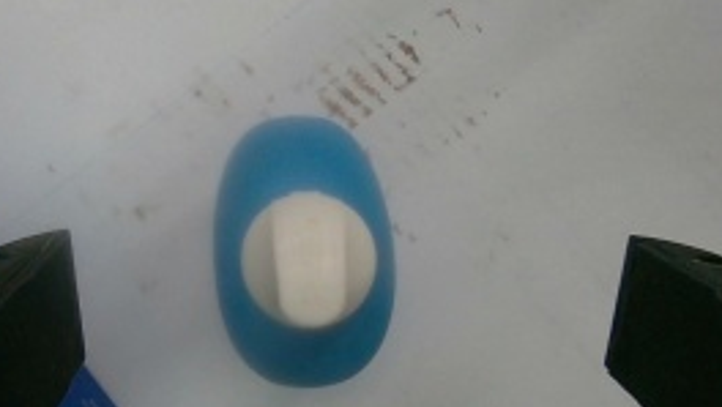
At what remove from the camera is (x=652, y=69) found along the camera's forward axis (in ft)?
1.223

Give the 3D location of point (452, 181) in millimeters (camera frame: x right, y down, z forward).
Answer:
(50, -12, 347)

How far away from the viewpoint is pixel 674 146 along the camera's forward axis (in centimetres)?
36.7

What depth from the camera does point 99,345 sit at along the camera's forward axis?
305mm

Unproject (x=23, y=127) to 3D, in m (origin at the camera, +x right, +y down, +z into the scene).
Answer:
(-0.193, -0.044, 0.318)

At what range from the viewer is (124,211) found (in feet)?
1.045

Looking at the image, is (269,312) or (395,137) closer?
(269,312)

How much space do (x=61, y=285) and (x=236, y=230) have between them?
0.063m

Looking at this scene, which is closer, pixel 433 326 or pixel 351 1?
pixel 433 326

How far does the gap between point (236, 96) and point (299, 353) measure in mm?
218

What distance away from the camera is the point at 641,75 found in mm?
371

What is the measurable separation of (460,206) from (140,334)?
192 millimetres

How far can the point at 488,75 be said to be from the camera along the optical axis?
0.360 m

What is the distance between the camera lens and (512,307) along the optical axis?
0.340 meters

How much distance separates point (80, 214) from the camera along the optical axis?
12.40 inches

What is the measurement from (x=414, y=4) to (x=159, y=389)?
0.264 m

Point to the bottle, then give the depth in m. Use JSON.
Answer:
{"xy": [307, 249], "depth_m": 0.134}
